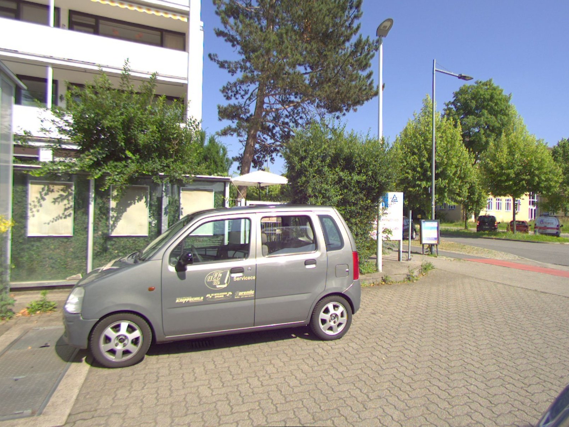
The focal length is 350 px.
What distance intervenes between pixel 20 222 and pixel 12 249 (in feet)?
1.36

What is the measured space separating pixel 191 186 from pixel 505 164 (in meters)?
23.4

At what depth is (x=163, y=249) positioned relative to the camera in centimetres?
374

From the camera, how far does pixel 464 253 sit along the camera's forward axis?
14.7m

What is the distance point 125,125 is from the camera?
19.7 feet

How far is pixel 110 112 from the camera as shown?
5.82 metres

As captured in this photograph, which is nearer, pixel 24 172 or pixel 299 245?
pixel 299 245

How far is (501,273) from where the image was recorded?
29.6 feet

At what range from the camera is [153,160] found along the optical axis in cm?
620

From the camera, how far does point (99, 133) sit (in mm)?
5940

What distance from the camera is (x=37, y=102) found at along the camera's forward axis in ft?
18.7

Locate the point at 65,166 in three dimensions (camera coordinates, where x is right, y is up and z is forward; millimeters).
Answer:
(-3504, 727, 5761)

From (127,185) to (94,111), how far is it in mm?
1282

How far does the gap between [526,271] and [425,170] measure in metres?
11.4

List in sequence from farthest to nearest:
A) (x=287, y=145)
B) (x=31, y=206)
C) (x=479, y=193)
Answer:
(x=479, y=193)
(x=287, y=145)
(x=31, y=206)

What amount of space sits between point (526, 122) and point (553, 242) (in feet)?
27.7

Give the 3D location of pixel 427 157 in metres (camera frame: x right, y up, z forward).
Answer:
(8.31, 3.12, 20.16)

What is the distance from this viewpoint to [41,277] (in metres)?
5.91

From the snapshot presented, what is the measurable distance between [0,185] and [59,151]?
1.05 meters

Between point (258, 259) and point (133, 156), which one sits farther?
point (133, 156)

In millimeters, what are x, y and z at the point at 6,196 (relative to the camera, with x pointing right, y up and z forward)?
(-4108, 244, 5359)

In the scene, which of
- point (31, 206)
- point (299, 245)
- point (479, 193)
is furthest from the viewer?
point (479, 193)
